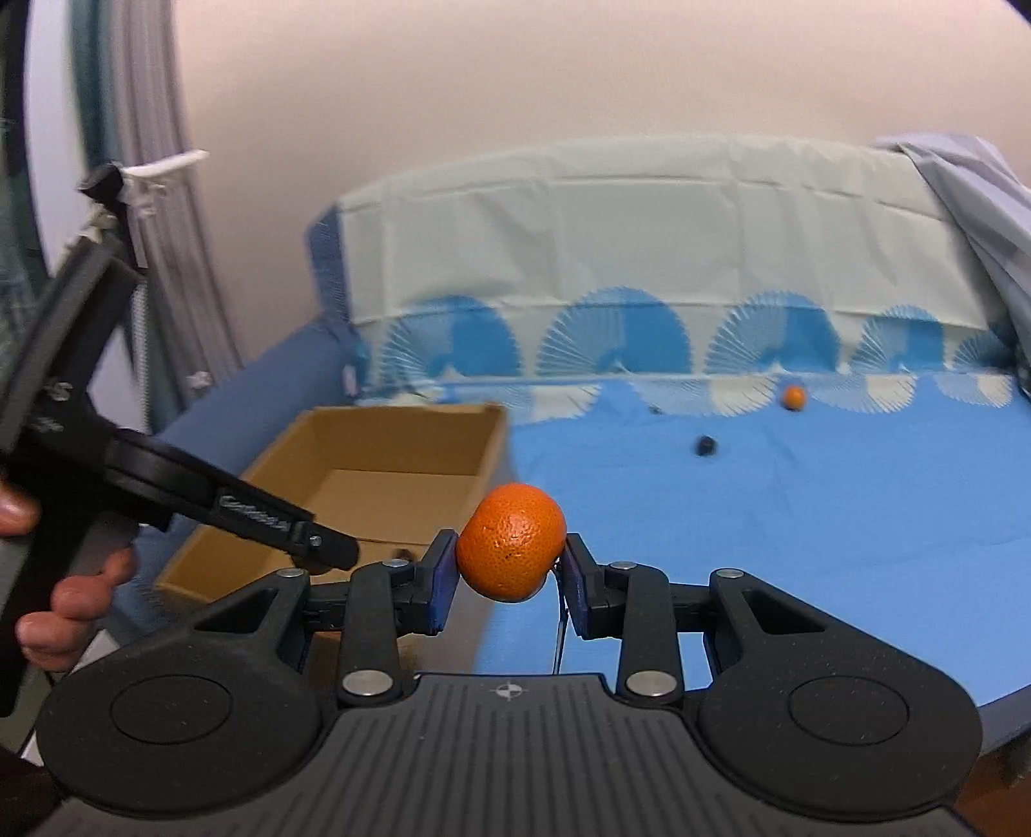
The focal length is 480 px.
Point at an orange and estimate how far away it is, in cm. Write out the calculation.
Location: (513, 536)
Edges: (470, 518), (552, 565)
Size in pixels = sqrt((552 - 470)^2 + (565 - 518)^2) = 95 px
Actual size: about 2.5 cm
Distance = focal length * actual size / size in pixels = 480 * 2.5 / 95 = 12.6 cm
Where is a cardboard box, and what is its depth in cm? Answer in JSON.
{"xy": [392, 478], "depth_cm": 62.9}
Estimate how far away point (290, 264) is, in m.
1.035
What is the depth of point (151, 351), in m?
0.834
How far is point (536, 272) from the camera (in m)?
0.786
